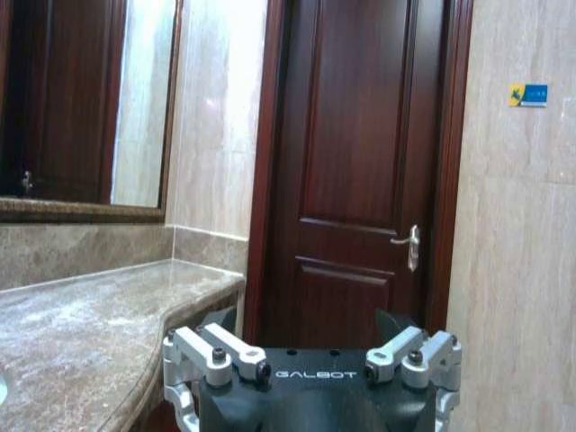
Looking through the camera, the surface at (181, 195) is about 1.4 m away.
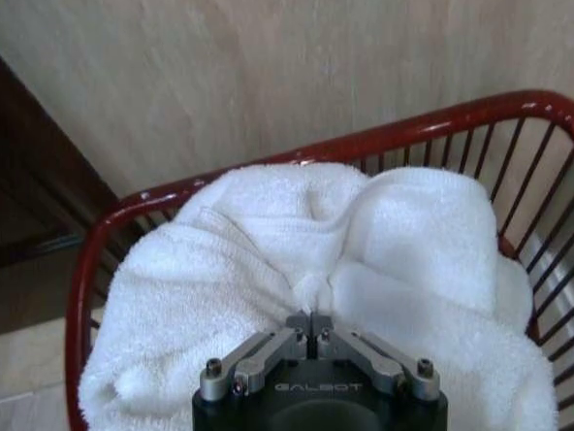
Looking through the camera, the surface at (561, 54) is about 0.3 m away.
